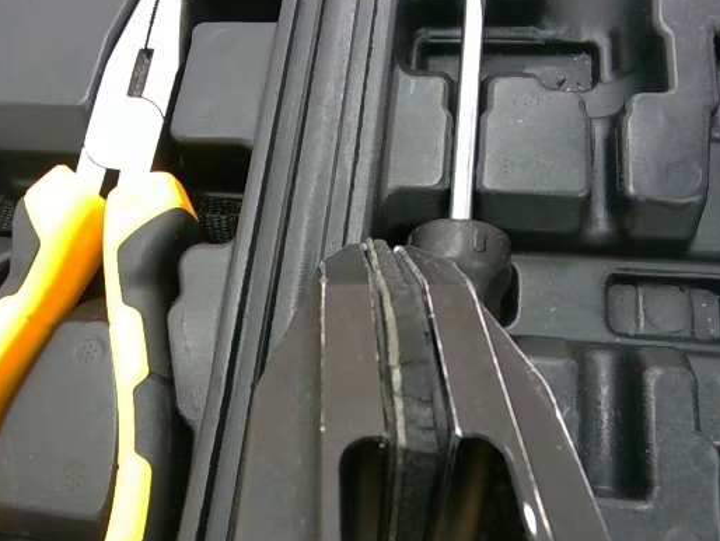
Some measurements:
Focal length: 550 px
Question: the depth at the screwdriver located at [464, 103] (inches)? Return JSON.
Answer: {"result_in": 4.7}

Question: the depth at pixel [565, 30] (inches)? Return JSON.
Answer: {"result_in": 5.4}

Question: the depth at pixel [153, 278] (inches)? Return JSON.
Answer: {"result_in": 4.4}

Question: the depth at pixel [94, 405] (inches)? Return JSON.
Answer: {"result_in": 4.2}

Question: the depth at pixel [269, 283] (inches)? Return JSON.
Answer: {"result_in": 4.2}

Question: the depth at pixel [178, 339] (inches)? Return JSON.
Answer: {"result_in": 4.2}

